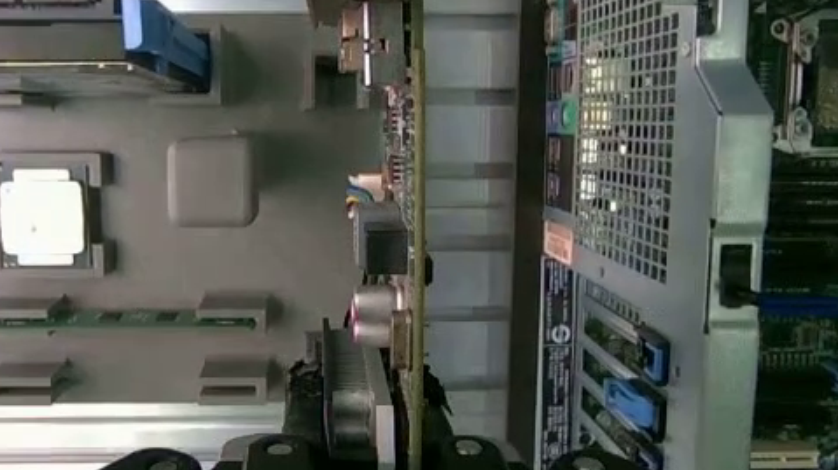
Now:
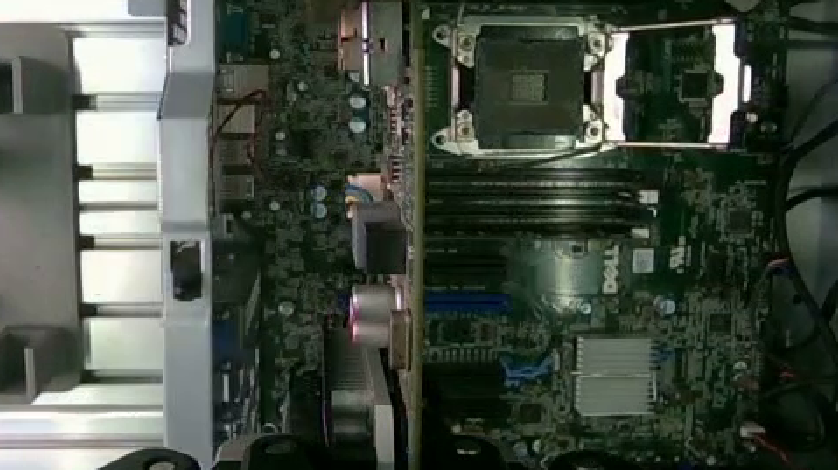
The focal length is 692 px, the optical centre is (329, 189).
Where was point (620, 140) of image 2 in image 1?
out of view
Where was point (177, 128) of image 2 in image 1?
[740, 126]
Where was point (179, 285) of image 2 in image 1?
[728, 292]
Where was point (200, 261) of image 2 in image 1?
[750, 266]
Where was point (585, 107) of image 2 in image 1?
out of view
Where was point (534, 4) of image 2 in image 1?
out of view
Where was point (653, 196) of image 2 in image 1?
out of view
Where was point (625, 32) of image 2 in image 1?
out of view
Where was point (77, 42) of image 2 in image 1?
hidden
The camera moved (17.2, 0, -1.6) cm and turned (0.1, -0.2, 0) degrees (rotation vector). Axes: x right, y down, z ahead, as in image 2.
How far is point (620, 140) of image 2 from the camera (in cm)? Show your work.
In image 1: out of view, so can't triangulate
Depth by eye ≈ 35.9 cm
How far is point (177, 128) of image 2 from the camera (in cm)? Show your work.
In image 1: (740, 126)
Lens distortion: small
With the camera's turn undone = (740, 126) rotated by (-0.1, 0.2, 0) degrees = (743, 127)
Shift in x = 743 - 177 = 566 px
Pixels from centre = 743 - 329 = 414 px
Depth = (focal length × move right - pixels from centre × move ahead) / shift = (692 × 17.2 - 414 × (-1.6)) / 566 = (11902.4 - (-662.4)) / 566 = 12564.8 / 566 = 22.2 cm
